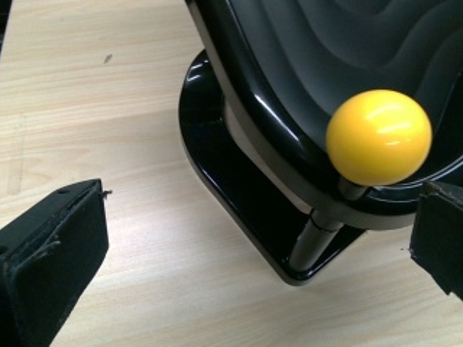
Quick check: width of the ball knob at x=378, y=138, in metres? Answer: Approximately 0.031 metres.
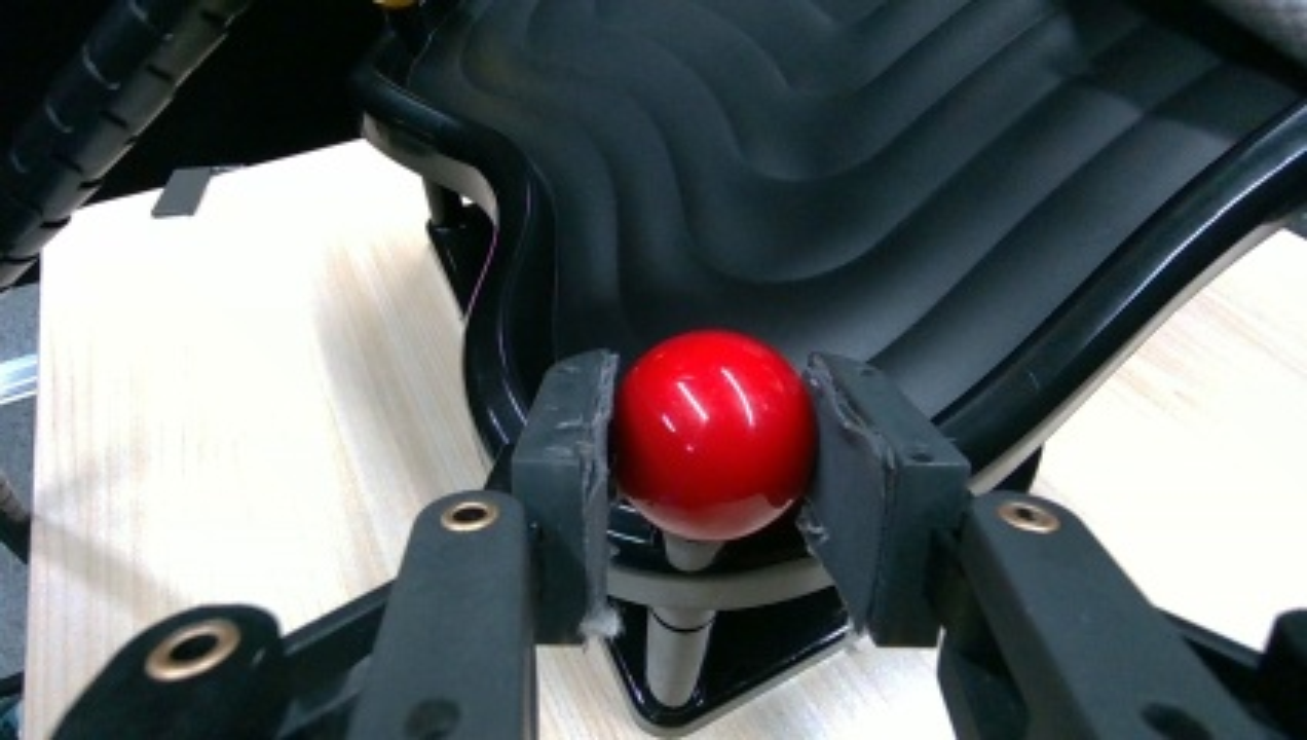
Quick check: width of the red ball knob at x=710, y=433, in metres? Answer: Approximately 0.025 metres.
